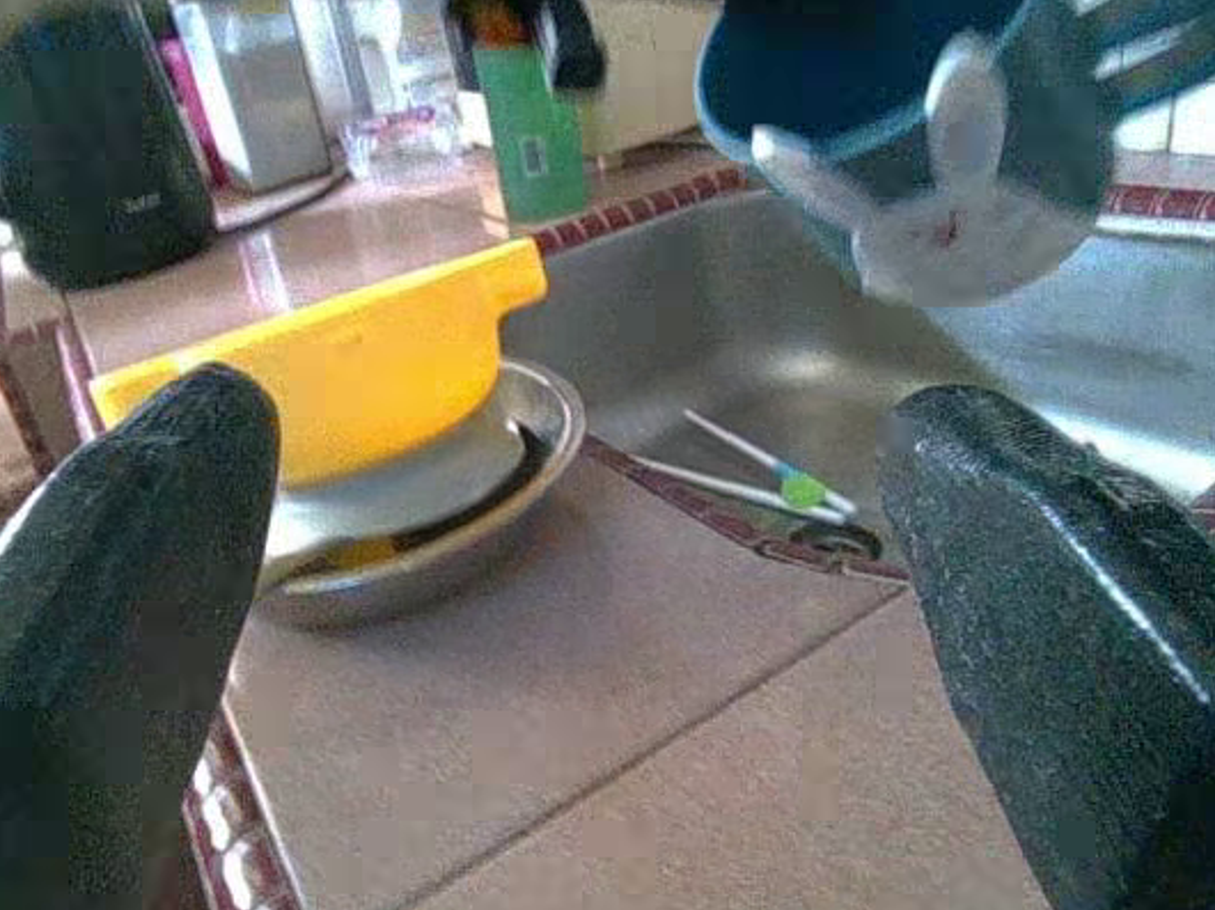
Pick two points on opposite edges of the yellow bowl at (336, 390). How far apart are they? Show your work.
True span: about 4.9 cm
Edge pixels: (309, 308), (362, 469)
Span in the image = sqrt((362 - 309)^2 + (469 - 308)^2) = 169 px
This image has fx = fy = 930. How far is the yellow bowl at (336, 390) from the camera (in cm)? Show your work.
Depth = focal length * true span / span in the image = 930 * 4.9 / 169 = 27.0 cm
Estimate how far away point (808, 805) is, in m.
0.183
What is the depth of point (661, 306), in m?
0.621
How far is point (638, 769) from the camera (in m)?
0.200
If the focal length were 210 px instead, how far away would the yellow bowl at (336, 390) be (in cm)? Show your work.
Depth = focal length * true span / span in the image = 210 * 4.9 / 169 = 6.1 cm
